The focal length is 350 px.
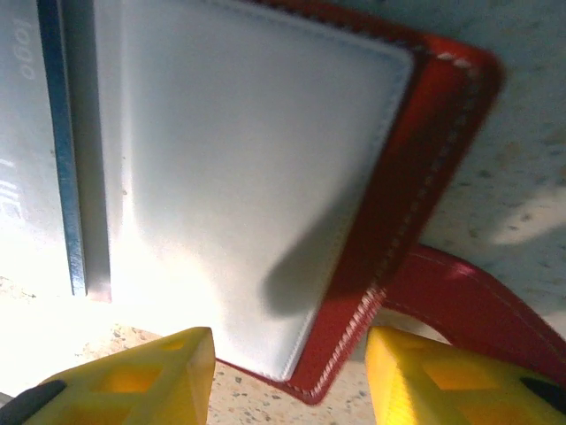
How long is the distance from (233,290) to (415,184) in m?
0.054

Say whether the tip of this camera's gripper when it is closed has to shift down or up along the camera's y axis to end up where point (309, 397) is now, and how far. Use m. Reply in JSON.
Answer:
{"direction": "down", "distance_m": 0.021}

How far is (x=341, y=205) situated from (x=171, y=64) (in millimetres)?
44

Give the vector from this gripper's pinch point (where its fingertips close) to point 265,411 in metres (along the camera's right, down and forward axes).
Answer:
(-0.009, 0.042, 0.042)

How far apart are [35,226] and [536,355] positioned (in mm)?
133

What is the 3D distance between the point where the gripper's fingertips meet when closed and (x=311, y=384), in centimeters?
1.9

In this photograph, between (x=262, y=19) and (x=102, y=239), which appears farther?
(x=102, y=239)

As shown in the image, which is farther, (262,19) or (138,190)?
(138,190)

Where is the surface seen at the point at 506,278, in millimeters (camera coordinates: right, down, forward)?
(52, 15, 81)

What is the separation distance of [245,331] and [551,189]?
8.1cm

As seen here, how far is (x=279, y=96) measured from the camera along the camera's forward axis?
65 millimetres

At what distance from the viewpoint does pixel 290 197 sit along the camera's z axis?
0.242ft

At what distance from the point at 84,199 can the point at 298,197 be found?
5.8 centimetres

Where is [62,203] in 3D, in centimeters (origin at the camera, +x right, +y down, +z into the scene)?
(-5.9, -0.3, 9.1)

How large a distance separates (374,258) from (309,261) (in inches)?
0.58

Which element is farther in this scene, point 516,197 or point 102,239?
point 102,239

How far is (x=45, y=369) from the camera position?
0.166 metres

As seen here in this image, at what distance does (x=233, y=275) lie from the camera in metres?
0.090

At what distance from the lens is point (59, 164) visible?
85 mm

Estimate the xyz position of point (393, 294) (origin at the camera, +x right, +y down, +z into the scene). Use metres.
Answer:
(0.026, 0.019, 0.083)

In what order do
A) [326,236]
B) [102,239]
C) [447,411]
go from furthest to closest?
[102,239] → [326,236] → [447,411]

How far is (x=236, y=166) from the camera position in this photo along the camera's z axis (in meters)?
0.074

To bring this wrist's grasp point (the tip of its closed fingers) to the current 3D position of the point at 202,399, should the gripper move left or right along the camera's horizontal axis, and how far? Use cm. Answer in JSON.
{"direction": "left", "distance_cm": 2.1}

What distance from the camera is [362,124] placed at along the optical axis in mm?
64

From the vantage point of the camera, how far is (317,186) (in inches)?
2.78

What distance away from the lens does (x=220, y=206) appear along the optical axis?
0.080m

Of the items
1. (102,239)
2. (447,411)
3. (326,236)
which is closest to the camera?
(447,411)
